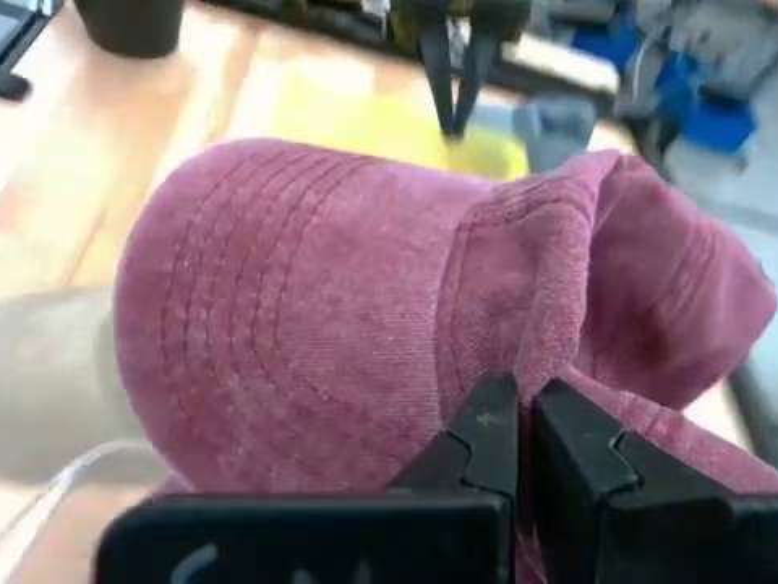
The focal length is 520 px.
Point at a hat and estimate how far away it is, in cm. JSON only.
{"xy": [320, 292], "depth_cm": 11.4}
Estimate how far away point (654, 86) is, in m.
2.57
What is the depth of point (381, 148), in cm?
55.0
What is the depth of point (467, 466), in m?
0.06
